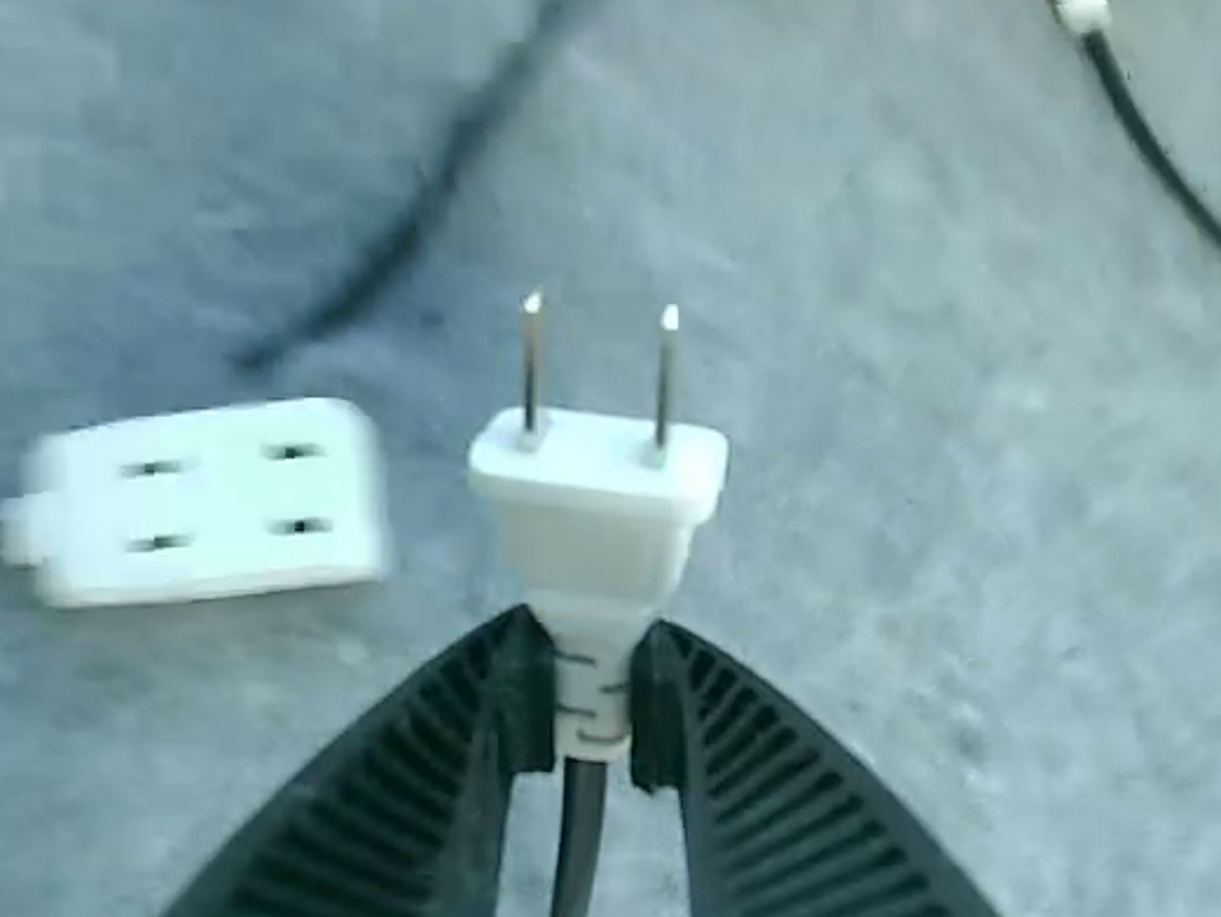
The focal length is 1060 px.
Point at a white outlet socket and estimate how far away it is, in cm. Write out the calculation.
Location: (209, 499)
Opposite edges: (178, 414), (198, 597)
Size in the image = sqrt((198 - 178)^2 + (597 - 414)^2) = 184 px
Actual size: about 3.2 cm
Distance = focal length * actual size / size in the image = 1060 * 3.2 / 184 = 18.4 cm
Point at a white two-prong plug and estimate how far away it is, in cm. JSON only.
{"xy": [595, 494], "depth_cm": 11.5}
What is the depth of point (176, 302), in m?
0.203
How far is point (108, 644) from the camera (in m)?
0.192
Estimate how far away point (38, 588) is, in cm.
19.2
